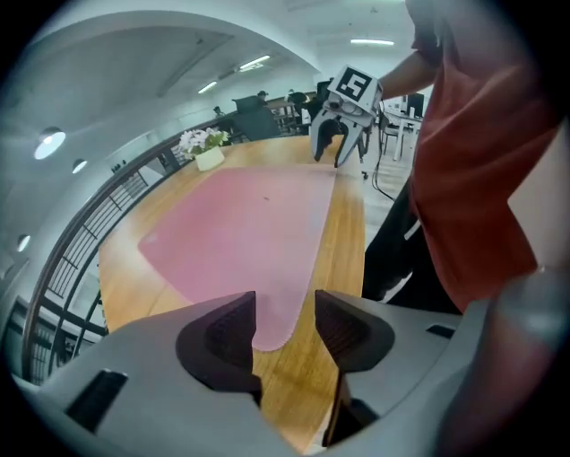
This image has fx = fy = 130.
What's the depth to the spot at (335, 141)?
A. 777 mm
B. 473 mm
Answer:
B
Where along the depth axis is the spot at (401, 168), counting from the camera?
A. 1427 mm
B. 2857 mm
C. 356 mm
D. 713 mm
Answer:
A
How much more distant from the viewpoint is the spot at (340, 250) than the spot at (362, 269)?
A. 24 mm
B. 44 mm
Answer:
A
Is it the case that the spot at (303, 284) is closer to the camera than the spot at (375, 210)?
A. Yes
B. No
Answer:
A
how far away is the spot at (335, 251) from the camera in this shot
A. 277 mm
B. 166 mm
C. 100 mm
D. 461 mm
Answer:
B
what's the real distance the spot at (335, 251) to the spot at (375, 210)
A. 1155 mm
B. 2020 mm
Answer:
A
